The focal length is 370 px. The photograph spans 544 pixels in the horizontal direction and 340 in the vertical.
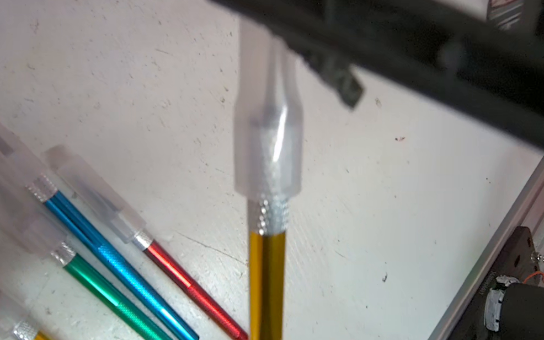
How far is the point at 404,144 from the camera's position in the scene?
0.961ft

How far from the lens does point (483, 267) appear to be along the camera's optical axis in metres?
0.361

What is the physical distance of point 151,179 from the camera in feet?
0.565

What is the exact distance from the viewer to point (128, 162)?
0.166m

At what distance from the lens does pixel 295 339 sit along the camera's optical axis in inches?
8.67

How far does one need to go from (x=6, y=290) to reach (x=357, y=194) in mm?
203

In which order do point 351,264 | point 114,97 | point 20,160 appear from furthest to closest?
point 351,264 > point 114,97 > point 20,160

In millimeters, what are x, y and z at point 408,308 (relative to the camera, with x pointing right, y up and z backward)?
(106, -102, -289)

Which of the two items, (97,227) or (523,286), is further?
(523,286)

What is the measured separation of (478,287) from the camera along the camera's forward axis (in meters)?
0.353

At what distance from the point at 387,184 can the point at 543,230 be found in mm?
298

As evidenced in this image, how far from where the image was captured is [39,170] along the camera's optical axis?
14.0cm

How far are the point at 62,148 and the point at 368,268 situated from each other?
205mm

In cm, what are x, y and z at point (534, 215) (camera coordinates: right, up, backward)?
(30.5, -5.0, -43.8)

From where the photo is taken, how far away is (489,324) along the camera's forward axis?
13.41 inches

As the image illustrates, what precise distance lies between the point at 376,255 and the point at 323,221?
0.058 m

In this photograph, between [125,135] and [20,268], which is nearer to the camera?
[20,268]

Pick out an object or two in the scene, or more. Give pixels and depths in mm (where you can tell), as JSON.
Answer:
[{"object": "gold carving knife", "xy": [265, 291], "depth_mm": 76}, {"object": "translucent protective cap", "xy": [267, 141]}]
